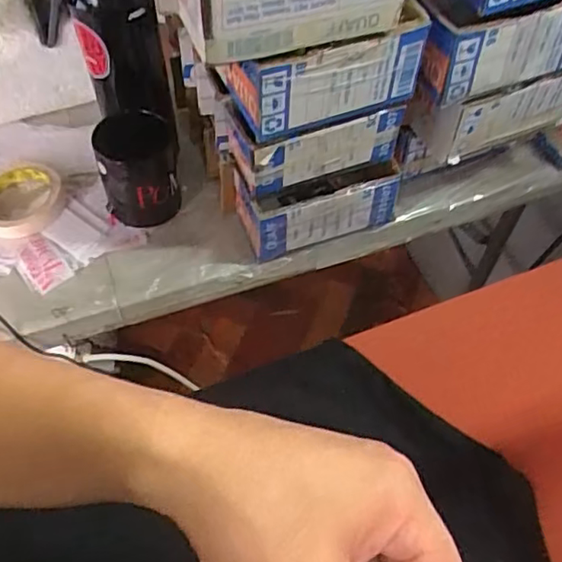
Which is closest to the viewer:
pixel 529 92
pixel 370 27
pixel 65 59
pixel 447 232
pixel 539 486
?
pixel 539 486

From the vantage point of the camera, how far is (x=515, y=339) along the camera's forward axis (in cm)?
42.8

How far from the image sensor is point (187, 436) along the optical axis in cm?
20.9

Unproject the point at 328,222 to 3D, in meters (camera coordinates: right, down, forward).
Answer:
(0.048, -0.059, 0.613)

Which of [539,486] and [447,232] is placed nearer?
[539,486]

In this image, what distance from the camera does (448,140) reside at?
1.901 feet

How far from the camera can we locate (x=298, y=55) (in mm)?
440

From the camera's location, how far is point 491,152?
71.5 cm

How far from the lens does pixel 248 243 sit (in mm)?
638

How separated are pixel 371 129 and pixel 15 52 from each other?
1.433ft

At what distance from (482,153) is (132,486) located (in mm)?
621

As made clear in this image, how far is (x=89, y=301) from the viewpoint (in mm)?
603

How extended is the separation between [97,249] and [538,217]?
660mm

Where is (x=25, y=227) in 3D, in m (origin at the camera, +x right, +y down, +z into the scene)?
(-0.279, -0.059, 0.658)

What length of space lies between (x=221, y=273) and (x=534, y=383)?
33.3 cm

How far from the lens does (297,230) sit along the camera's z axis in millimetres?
607

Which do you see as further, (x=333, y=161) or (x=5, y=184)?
(x=5, y=184)

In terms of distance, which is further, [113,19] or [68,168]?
[68,168]

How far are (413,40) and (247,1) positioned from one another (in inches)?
6.12

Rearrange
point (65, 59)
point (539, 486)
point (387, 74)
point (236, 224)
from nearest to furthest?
1. point (539, 486)
2. point (387, 74)
3. point (236, 224)
4. point (65, 59)

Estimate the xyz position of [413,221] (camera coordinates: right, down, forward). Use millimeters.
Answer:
(149, -66, 677)

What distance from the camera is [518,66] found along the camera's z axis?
0.531 m

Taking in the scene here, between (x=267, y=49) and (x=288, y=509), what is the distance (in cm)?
32.8
